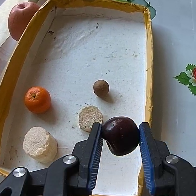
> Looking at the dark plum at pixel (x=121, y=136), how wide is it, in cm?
2.4 cm
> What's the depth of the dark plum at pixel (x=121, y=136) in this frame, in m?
0.109 m
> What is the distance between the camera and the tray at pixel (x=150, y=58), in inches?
8.7 in
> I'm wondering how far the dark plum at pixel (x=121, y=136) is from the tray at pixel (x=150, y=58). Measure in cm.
13.7 cm
